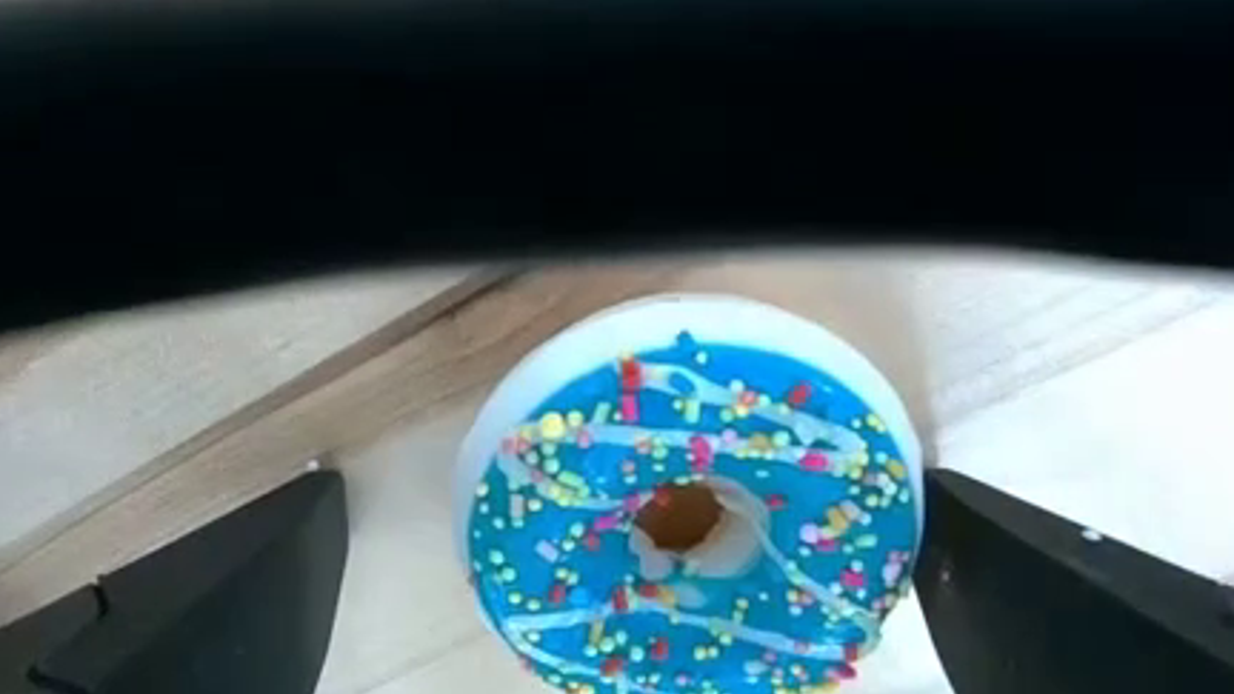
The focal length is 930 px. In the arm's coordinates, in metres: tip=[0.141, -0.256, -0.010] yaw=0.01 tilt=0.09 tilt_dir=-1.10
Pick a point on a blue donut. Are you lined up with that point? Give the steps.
Blue donut: pixel (718, 629)
Going straight down, the gripper lands at: (635, 517)
Offset right in the image: about 0.009 m
Offset up in the image: about -0.008 m
Image right, in the arm's axes = (cos(yaw), sin(yaw)) = (cos(0.01), sin(0.01)) = (1.000, 0.010)
Image up, in the arm's axes = (-sin(yaw), cos(yaw)) = (-0.010, 1.000)
Move = offset right * image right + offset up * image up = 0.009 * (1.000, 0.010) + (-0.008) * (-0.010, 1.000) = (0.009, -0.008) m
Goal = tip + move = (0.141, -0.256) + (0.009, -0.008) = (0.150, -0.264) m
Length of the move = sqrt(0.009^2 + (-0.008)^2) = 0.012 m
Lined up (within 0.02 m)? 0.012 < 0.02, so yes
